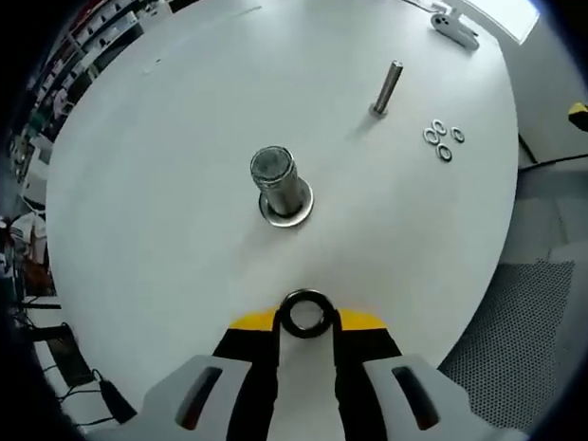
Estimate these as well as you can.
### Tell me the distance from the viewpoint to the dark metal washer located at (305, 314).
roughly 5.2 in

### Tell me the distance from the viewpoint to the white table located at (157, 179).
roughly 6.4 in

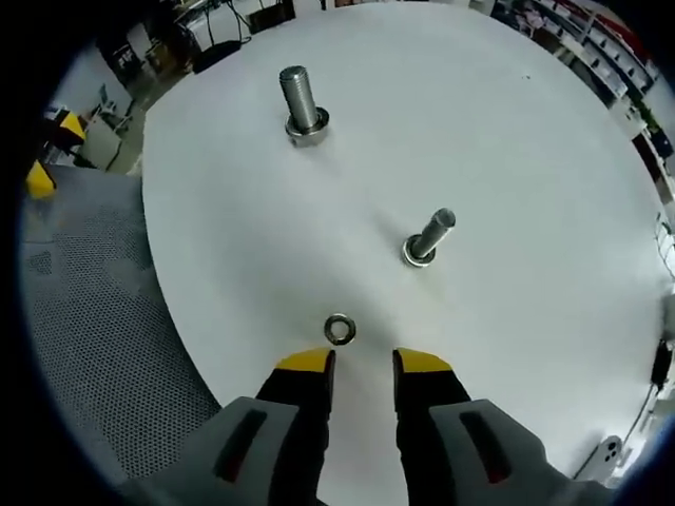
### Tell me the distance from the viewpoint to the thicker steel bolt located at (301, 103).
roughly 5.1 in

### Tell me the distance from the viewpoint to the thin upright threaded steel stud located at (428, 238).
roughly 4.3 in

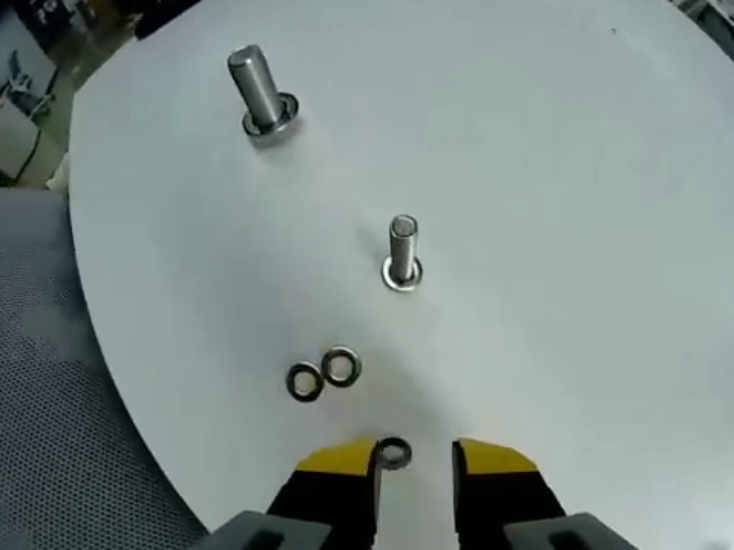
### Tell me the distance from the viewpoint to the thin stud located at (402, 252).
roughly 4.9 in

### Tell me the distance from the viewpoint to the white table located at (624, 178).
roughly 6.7 in

